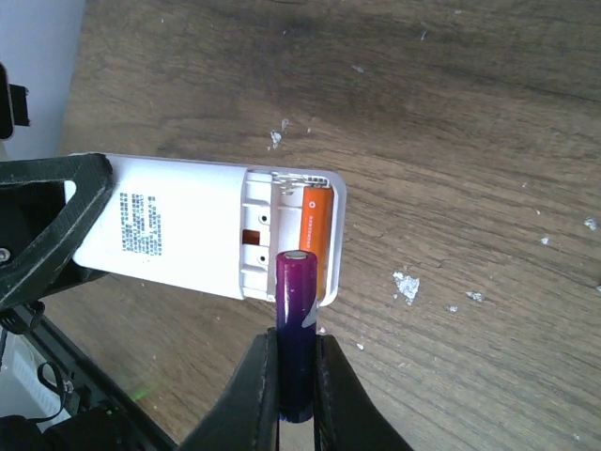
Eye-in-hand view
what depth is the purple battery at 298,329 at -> About 8.5 cm.
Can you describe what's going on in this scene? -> A purple battery is being held over the open compartment of a white device, which already has an orange battery in it. Another black gripper holds the device from the left. Small whitish flakes are scattered over the brown wood-look surface below.
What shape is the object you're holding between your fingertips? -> It is a cylinder.
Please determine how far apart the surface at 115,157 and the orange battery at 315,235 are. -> Best guess: 9.3 cm.
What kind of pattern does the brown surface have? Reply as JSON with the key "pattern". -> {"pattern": "wood grain"}
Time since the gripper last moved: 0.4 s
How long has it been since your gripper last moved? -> 0.4 seconds
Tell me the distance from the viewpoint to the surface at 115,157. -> Somewhere near 15.5 cm.
